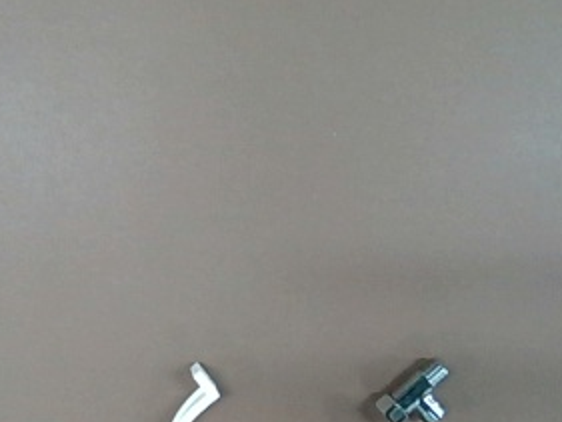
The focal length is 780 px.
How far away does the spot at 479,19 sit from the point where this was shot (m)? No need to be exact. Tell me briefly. The spot at 479,19 has a depth from the camera of 0.61 metres.
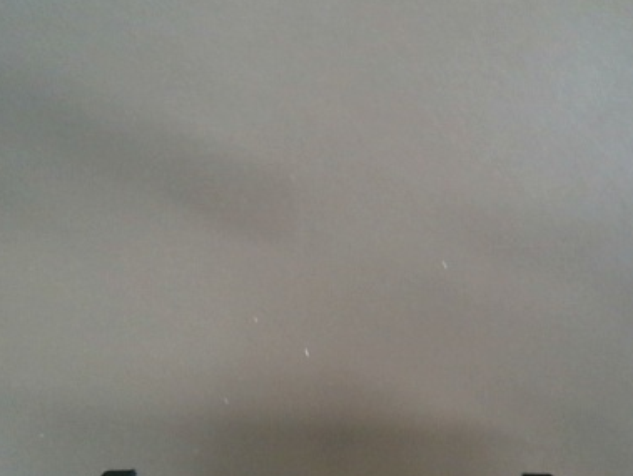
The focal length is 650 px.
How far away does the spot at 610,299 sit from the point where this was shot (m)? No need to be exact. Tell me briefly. The spot at 610,299 has a depth from the camera of 0.36 metres.
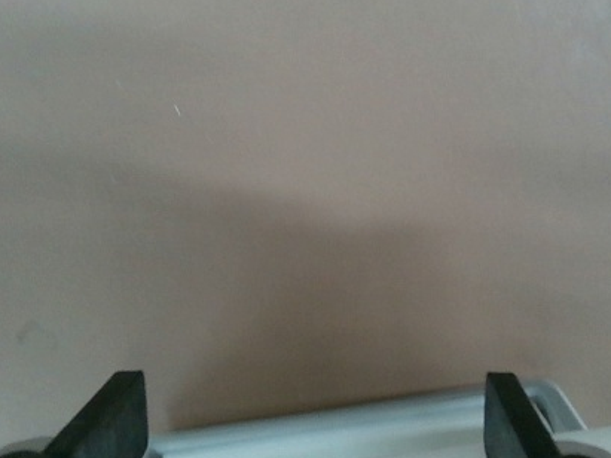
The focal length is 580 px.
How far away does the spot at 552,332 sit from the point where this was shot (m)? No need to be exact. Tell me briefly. The spot at 552,332 has a depth from the camera of 0.37 metres.
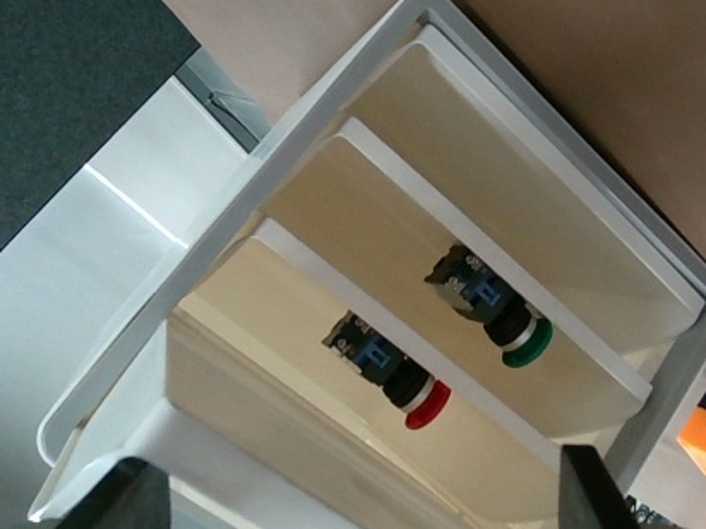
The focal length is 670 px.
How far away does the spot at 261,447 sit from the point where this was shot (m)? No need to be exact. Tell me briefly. The spot at 261,447 has a depth from the camera of 0.18 metres.
